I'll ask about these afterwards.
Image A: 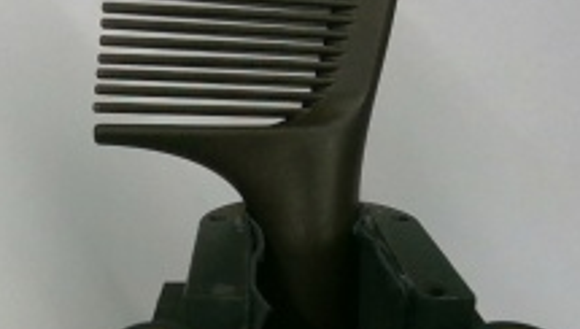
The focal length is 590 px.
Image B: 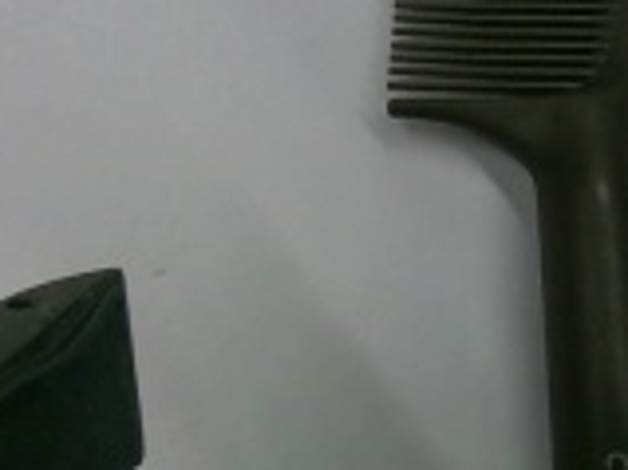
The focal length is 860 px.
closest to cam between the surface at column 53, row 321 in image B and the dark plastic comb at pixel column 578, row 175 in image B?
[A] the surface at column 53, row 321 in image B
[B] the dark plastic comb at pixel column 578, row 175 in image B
A
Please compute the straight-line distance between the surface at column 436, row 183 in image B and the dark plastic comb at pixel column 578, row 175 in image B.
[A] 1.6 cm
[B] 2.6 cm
B
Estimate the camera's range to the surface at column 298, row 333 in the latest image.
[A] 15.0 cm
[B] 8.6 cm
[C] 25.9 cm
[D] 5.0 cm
A
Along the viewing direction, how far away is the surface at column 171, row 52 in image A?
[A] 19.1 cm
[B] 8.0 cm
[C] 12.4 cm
B
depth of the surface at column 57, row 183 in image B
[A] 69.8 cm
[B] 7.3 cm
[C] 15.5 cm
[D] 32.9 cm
C
